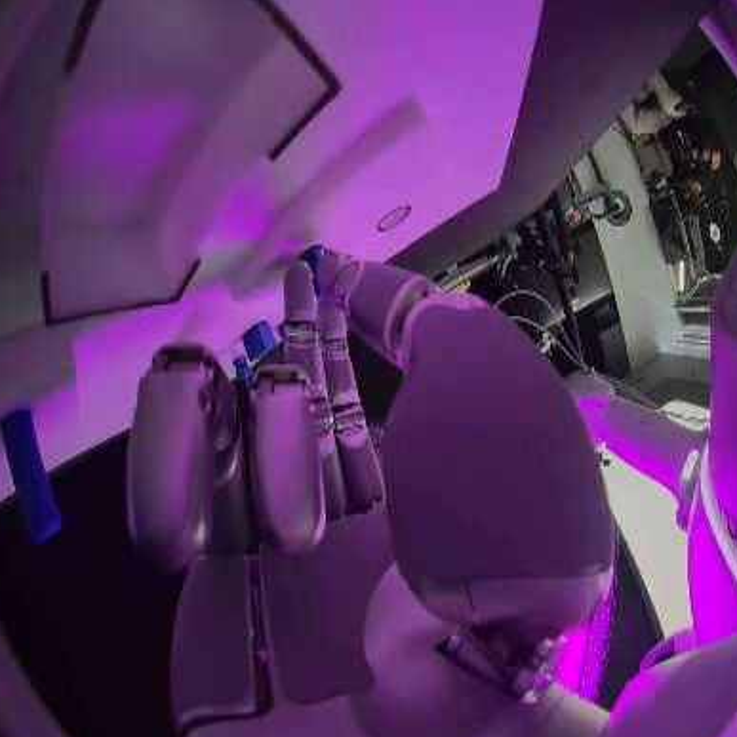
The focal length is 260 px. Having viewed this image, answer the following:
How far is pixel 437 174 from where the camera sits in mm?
125

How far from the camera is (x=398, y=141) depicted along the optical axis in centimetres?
8.5

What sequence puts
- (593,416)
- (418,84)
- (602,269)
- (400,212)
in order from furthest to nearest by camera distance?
(602,269), (593,416), (400,212), (418,84)

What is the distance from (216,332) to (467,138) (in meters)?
0.172

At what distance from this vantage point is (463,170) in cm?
13.3

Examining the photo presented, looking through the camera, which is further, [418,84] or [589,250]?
[589,250]

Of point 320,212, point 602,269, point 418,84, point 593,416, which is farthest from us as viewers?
point 602,269

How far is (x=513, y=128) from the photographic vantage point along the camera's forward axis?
0.106 metres

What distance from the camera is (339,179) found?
8.9cm

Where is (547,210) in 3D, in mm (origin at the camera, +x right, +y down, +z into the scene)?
(392, -282, 439)

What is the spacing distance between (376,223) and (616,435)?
0.510m

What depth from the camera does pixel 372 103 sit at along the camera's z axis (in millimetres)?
63

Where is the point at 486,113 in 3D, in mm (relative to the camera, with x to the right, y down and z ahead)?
(52, -94, 87)

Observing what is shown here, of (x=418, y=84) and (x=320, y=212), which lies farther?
(x=320, y=212)

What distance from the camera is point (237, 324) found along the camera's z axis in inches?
6.29

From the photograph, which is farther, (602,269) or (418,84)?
(602,269)

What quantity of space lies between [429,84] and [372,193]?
0.171 feet

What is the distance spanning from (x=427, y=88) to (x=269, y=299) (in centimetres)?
13.0

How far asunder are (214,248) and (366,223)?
0.085 m

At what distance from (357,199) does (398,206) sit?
0.125 ft

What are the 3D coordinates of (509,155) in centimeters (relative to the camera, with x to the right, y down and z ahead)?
(9.7, -12.1, 13.9)

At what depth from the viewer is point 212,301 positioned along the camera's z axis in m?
0.114

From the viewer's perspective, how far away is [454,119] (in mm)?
84
